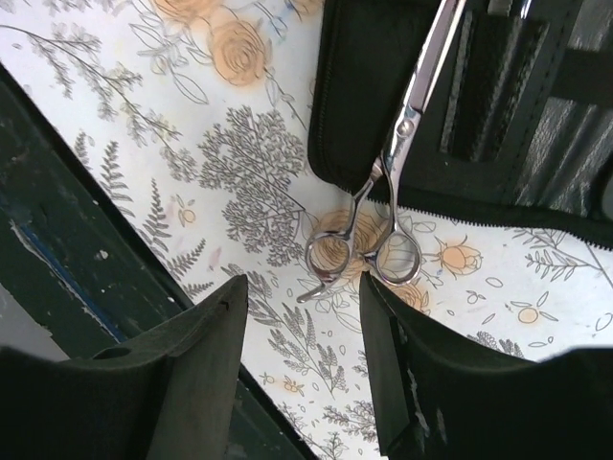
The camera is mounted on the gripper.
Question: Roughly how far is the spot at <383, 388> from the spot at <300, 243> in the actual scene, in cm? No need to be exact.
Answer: About 11 cm.

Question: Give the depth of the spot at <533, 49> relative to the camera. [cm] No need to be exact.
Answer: It's 14 cm away.

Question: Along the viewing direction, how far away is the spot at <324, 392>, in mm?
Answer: 241 mm from the camera.

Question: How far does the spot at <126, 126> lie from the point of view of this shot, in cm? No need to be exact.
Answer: Estimated at 20 cm.

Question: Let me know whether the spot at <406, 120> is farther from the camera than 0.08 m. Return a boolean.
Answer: True

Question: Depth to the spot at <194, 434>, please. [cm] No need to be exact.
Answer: I'd estimate 8 cm.

